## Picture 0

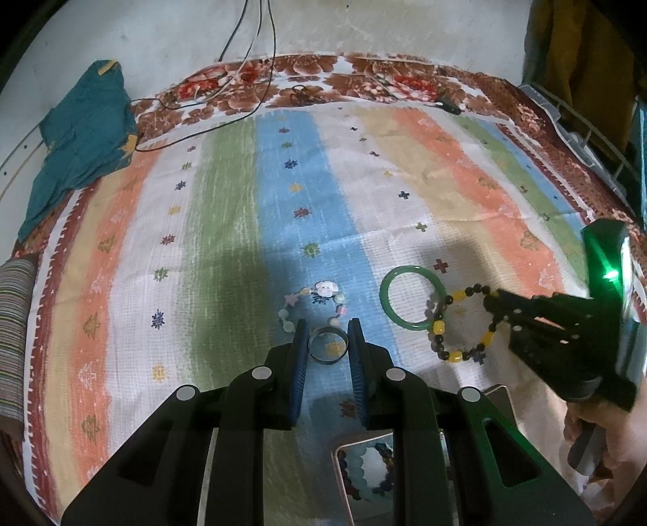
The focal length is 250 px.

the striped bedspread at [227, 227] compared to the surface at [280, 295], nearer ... The surface at [280, 295].
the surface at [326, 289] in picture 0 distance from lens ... 9.9 inches.
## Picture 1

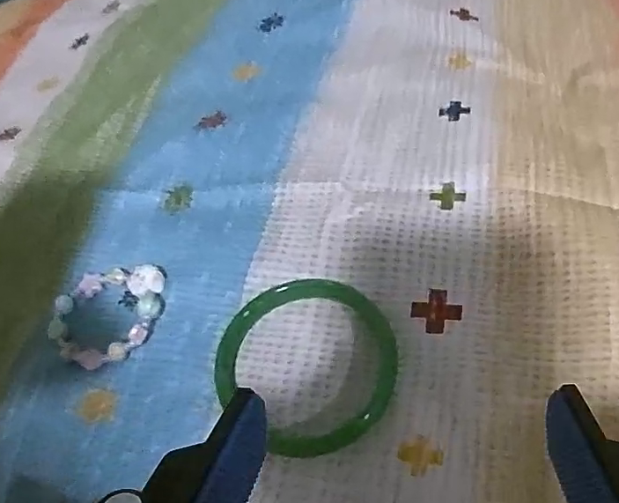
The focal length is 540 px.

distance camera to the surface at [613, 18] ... 12.2 inches.
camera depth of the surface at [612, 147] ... 9.3 inches.
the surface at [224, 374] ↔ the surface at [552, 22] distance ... 11.9 inches.
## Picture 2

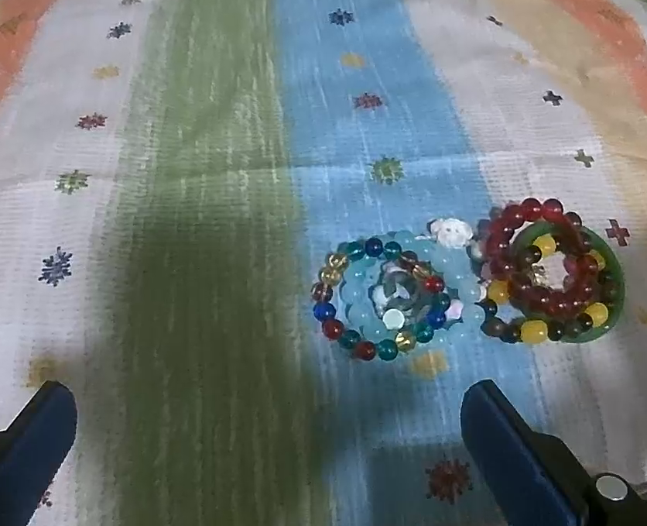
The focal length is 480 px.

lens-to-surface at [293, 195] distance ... 10.2 inches.
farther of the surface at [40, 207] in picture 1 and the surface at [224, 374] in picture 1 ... The surface at [40, 207] in picture 1.
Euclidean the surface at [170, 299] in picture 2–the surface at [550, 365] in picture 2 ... 7.6 inches.
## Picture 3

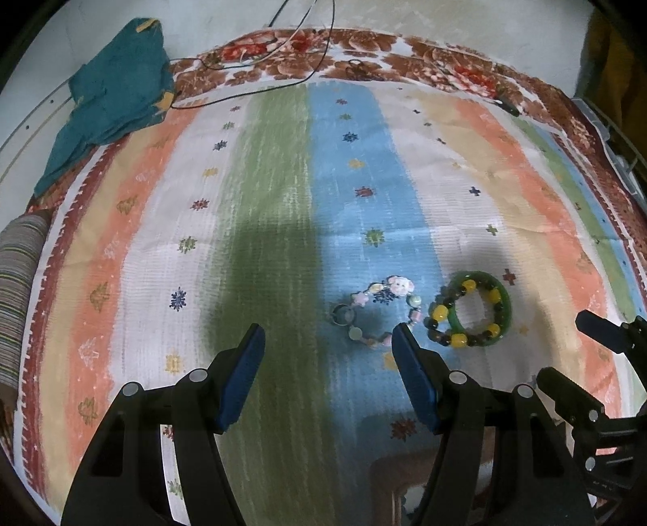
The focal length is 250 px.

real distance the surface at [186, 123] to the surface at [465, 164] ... 18.8 inches.
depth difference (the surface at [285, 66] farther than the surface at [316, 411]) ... 11.6 inches.
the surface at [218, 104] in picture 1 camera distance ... 12.9 inches.
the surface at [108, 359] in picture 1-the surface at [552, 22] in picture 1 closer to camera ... The surface at [108, 359] in picture 1.
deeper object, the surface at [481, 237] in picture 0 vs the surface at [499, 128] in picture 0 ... The surface at [499, 128] in picture 0.
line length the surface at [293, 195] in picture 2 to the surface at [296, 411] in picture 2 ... 4.6 inches.
